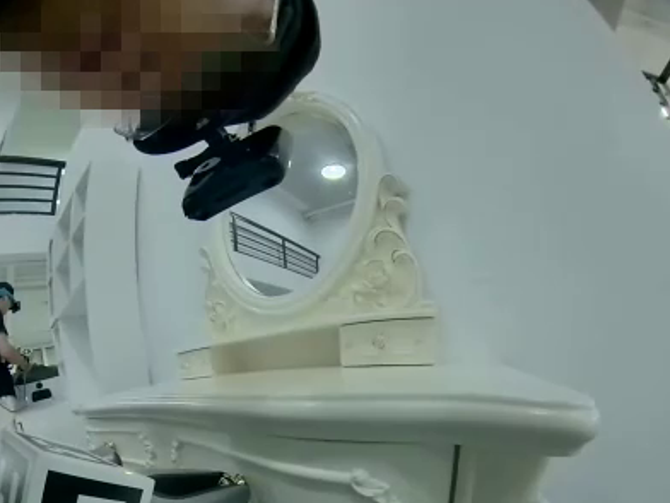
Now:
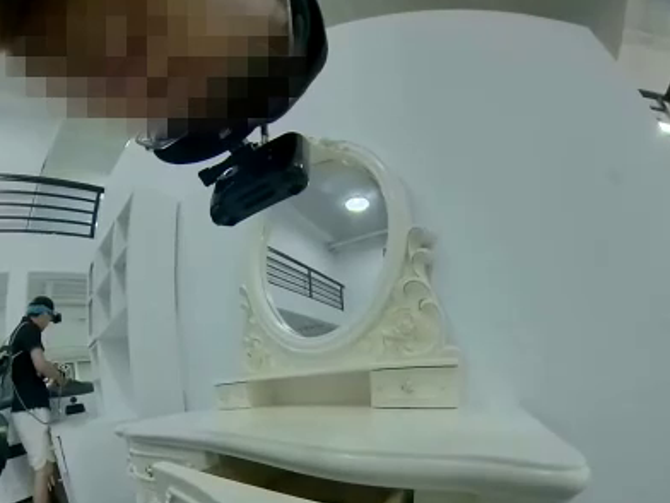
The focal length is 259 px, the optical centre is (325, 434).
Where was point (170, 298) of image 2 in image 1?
[130, 268]
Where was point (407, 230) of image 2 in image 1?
[379, 178]
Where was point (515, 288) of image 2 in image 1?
[495, 240]
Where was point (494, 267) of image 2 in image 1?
[473, 218]
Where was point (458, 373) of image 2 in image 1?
[435, 326]
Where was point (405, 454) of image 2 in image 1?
[371, 399]
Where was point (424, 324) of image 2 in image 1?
[398, 277]
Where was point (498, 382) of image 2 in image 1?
[477, 339]
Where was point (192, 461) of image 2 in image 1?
[149, 432]
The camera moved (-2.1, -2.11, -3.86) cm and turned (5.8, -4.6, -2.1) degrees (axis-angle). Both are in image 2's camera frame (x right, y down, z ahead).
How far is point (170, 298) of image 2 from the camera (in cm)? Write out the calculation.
Same point in image 1: (130, 268)
Lens distortion: too large to triangulate
Depth ≈ 102.9 cm
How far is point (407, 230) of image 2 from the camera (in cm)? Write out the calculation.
Same point in image 1: (379, 178)
Lens distortion: too large to triangulate
Depth ≈ 48.9 cm
